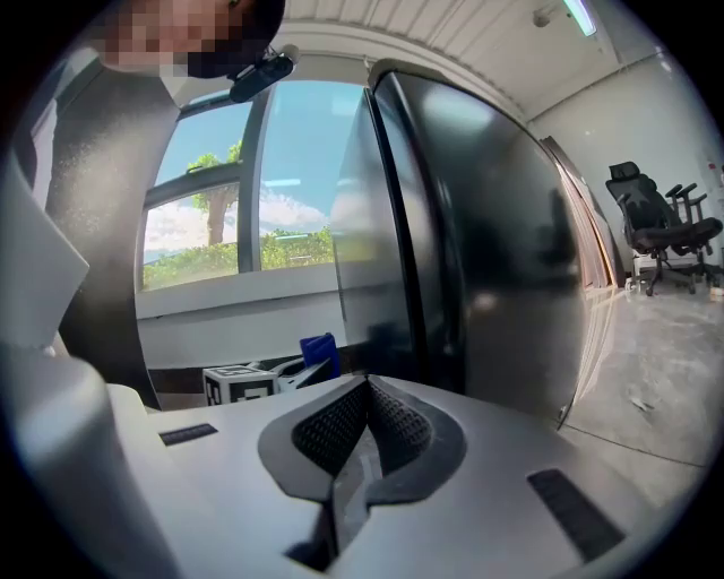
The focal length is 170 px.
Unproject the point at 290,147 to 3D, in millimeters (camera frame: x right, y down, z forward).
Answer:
(-464, -910, 853)

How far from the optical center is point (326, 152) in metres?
0.929

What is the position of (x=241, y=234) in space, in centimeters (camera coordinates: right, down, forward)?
(-59.3, -27.2, 71.2)

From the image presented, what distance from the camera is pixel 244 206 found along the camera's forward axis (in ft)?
2.347

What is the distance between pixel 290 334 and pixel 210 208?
0.896 meters

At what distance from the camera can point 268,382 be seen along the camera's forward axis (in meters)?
0.171

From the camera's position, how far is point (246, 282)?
47.5 centimetres

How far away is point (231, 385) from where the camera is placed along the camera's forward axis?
0.472 ft

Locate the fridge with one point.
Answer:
(485,226)

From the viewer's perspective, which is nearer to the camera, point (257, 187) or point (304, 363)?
point (304, 363)

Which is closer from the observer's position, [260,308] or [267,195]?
[260,308]

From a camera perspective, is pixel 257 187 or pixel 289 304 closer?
pixel 289 304

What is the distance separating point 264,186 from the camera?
2.641 feet

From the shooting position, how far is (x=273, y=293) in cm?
50.0

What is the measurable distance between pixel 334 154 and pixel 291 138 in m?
0.313

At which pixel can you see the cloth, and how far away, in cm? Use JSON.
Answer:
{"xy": [318, 347], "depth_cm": 27.8}

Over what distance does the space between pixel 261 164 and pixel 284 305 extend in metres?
0.906

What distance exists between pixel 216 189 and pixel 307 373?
1152 millimetres

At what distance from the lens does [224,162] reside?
0.712 m
